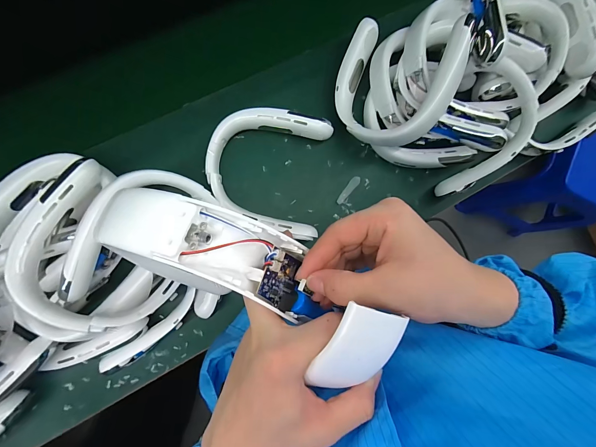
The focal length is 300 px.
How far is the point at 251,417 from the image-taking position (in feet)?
0.593

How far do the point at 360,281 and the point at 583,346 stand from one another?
0.164 m

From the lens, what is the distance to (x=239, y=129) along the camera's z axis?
49.9 centimetres

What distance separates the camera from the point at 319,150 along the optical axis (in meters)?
0.550

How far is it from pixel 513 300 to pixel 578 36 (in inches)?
21.93

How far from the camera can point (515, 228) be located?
1.451 meters

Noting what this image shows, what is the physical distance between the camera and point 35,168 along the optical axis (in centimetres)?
45.0

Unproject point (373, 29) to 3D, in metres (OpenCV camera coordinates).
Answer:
(0.132, -0.337, 0.516)

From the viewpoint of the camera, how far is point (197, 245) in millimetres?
173

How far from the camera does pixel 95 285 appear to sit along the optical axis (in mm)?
454

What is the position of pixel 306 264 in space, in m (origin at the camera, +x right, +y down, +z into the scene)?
(0.006, 0.027, 0.194)

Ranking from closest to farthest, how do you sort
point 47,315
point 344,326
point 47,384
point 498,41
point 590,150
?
point 344,326 < point 47,315 < point 498,41 < point 47,384 < point 590,150

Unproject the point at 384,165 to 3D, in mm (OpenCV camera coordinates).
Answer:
(168, -113, 572)

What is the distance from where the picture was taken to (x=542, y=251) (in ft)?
4.664

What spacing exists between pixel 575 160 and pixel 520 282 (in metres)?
1.179

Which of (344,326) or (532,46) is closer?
(344,326)

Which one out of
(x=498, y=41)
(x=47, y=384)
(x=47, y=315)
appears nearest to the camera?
(x=47, y=315)

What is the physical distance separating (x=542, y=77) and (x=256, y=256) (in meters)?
0.606

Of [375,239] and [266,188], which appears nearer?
[375,239]

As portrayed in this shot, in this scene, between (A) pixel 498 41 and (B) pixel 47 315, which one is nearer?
(B) pixel 47 315

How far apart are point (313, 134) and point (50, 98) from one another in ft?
2.339

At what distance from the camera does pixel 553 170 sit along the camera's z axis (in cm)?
105.0

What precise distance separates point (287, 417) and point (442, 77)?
44.9 centimetres
